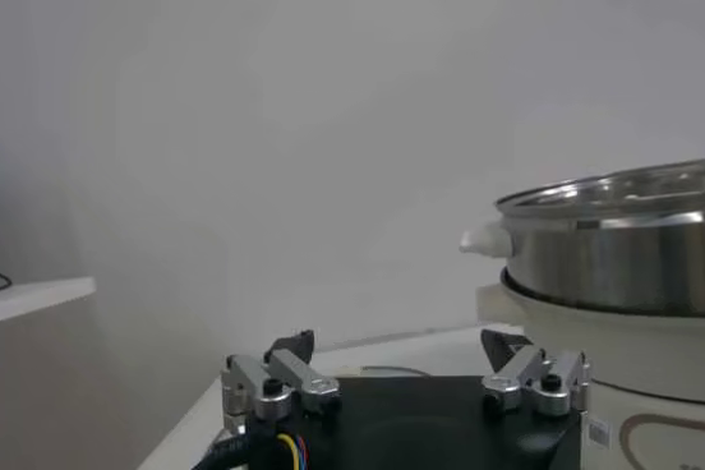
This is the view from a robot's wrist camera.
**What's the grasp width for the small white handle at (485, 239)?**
4.2 cm.

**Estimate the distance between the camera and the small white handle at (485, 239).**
36.1 cm.

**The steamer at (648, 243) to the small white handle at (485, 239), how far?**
13.1 cm.

